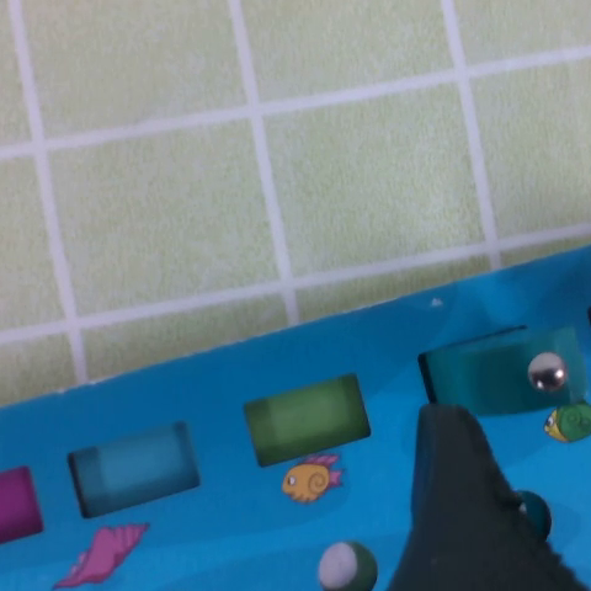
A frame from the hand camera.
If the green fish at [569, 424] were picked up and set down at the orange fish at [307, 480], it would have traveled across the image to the left.
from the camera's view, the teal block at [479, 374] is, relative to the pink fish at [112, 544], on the right.
